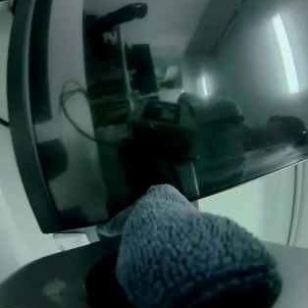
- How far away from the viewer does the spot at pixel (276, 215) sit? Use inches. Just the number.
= 24.5
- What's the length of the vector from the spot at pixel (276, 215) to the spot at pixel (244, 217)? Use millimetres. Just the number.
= 254
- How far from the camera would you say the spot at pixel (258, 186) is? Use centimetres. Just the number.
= 57.8
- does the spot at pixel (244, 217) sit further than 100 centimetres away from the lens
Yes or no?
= No
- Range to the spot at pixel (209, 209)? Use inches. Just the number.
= 21.7
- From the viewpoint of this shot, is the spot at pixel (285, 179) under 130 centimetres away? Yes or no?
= Yes
